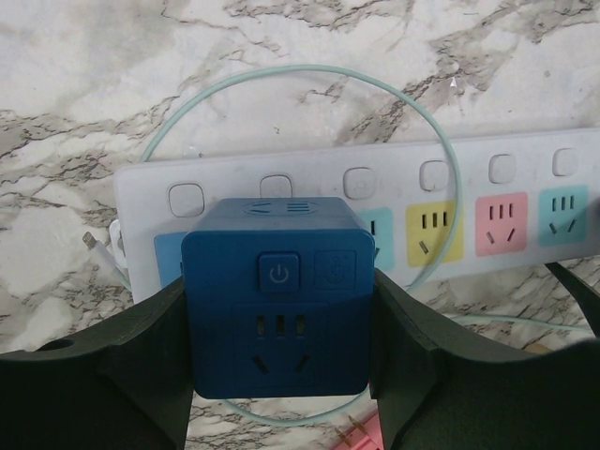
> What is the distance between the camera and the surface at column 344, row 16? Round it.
Roughly 20 centimetres.
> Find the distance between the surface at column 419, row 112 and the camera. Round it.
Looks like 22 centimetres.
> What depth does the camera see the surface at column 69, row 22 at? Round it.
Roughly 18 centimetres.
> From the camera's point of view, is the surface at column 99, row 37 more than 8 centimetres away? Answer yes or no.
Yes
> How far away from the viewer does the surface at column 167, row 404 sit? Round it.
Estimated at 10 centimetres.
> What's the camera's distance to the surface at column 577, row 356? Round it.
It's roughly 4 centimetres from the lens.
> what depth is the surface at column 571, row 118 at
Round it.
The camera is 24 centimetres from the surface at column 571, row 118.
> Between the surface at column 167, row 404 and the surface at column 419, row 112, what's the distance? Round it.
Somewhere around 20 centimetres.
